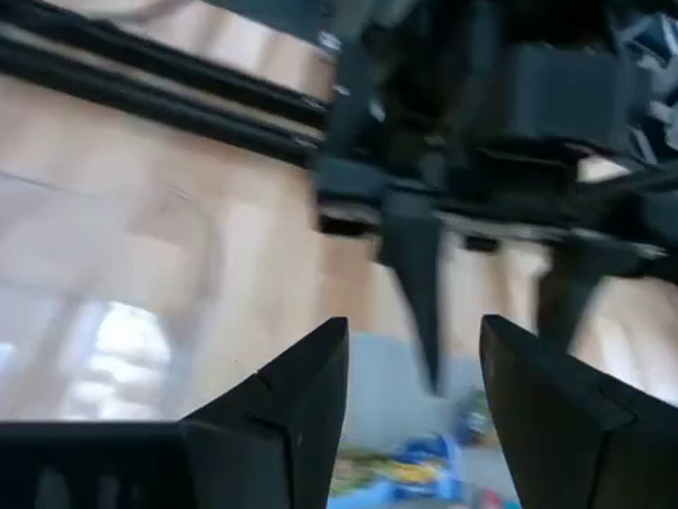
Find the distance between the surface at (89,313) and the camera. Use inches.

11.1 inches

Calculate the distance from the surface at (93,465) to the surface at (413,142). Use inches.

7.4 inches

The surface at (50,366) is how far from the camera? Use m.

0.258 meters

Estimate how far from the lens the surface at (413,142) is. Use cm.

20.5 centimeters

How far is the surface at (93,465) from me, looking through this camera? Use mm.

36 millimeters

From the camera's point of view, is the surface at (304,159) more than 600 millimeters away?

No

